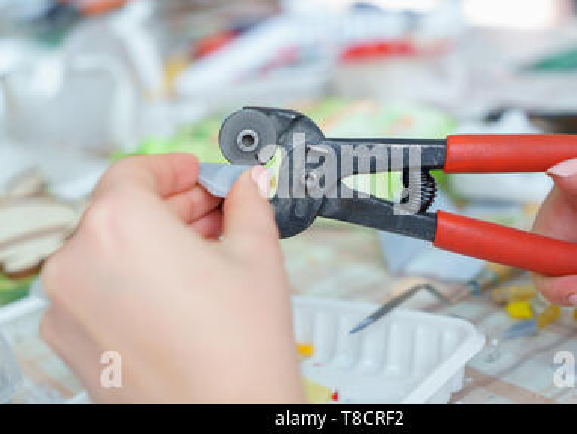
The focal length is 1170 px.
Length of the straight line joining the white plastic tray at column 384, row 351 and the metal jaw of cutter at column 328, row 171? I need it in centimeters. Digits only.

11

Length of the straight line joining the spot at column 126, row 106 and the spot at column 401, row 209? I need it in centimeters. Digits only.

36

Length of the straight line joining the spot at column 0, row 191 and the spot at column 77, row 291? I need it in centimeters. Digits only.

37

